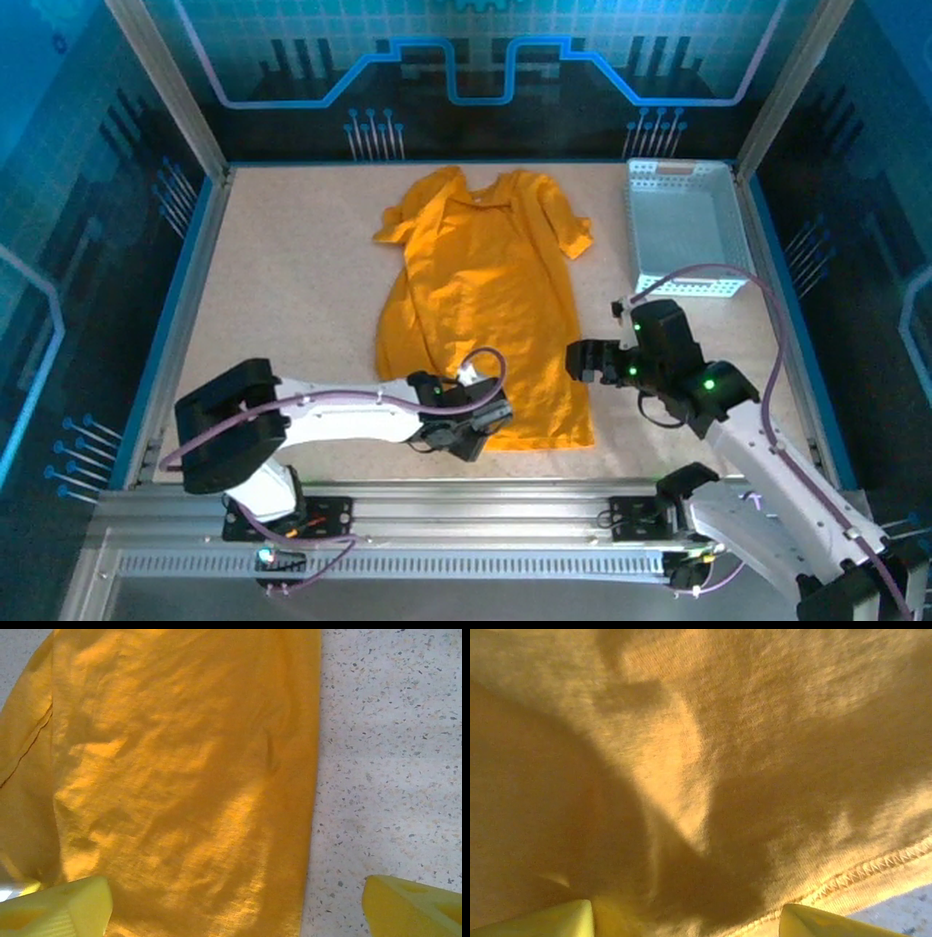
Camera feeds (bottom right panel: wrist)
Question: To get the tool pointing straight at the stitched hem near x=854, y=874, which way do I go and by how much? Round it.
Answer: 2 inches right / 0 inches up

